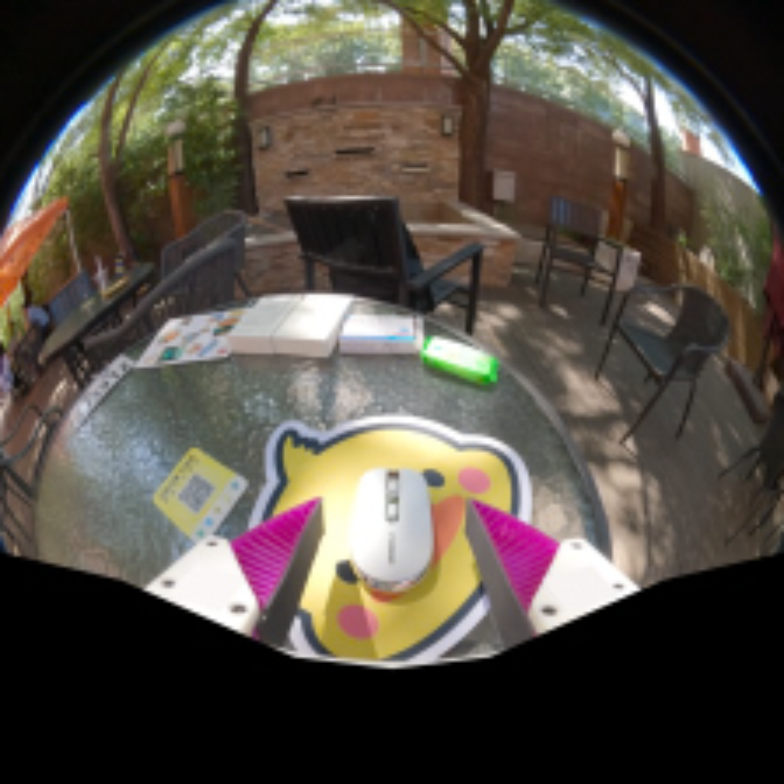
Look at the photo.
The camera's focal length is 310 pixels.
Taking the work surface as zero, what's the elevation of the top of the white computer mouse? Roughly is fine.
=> Around 0.03 metres.
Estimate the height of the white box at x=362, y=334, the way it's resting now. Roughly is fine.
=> Around 0.02 metres.
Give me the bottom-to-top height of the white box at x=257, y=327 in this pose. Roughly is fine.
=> Around 0.03 metres.
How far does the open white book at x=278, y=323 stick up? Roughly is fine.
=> Around 0.03 metres.
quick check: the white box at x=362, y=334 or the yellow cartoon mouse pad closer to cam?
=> The yellow cartoon mouse pad.
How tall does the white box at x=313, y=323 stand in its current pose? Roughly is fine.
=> Around 0.03 metres.
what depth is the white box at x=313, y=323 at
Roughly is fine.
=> Around 0.39 metres.
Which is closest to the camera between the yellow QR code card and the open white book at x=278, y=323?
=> The yellow QR code card.
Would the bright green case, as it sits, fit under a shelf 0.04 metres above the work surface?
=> Yes.
